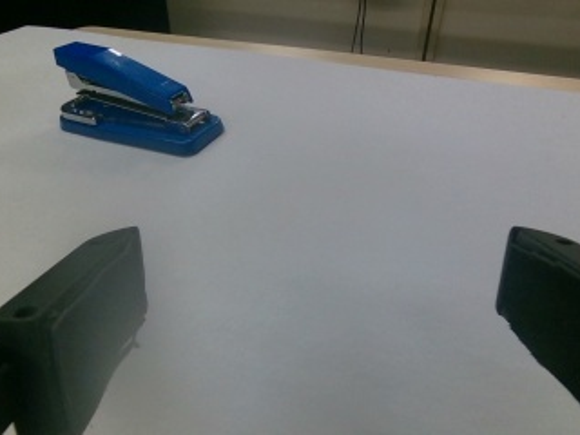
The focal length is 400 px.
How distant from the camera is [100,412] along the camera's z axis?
142mm

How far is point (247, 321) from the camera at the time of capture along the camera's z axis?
17.0 cm

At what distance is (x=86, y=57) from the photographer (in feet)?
0.918

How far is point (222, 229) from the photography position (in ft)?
0.707

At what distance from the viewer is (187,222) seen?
22.2 cm

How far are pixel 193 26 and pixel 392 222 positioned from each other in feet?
5.504

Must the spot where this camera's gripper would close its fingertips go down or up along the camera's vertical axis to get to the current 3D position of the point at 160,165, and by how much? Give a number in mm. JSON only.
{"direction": "up", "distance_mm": 42}

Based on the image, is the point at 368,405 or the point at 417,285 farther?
the point at 417,285

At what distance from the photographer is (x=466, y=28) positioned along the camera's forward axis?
1302 mm

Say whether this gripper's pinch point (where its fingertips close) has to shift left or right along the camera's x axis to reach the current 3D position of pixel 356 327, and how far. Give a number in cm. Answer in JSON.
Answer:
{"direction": "right", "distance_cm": 2.1}

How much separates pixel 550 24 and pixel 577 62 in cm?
14.8

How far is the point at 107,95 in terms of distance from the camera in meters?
0.298

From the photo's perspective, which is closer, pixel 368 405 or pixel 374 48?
pixel 368 405

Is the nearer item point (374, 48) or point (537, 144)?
point (537, 144)

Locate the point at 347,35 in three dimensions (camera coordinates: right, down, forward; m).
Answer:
(0.206, -0.660, 1.423)

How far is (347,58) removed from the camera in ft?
1.591

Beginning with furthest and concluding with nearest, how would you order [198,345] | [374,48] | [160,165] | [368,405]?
[374,48] → [160,165] → [198,345] → [368,405]

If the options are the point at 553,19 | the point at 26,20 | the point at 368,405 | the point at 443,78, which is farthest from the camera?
the point at 553,19

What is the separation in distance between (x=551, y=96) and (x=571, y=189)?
0.454 feet

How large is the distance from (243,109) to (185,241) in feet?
0.530

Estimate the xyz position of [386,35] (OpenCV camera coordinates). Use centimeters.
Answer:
(34.3, -64.6, 139.4)

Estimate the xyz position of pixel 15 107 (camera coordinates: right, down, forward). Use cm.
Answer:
(-24.9, -10.0, 35.1)

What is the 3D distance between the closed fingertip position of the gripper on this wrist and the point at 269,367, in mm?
68

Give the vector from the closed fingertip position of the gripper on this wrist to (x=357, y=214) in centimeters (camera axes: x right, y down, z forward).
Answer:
(3.1, -0.8, 10.9)

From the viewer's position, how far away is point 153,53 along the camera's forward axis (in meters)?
0.456

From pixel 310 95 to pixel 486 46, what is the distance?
4.069 ft

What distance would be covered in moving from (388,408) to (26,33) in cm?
66.6
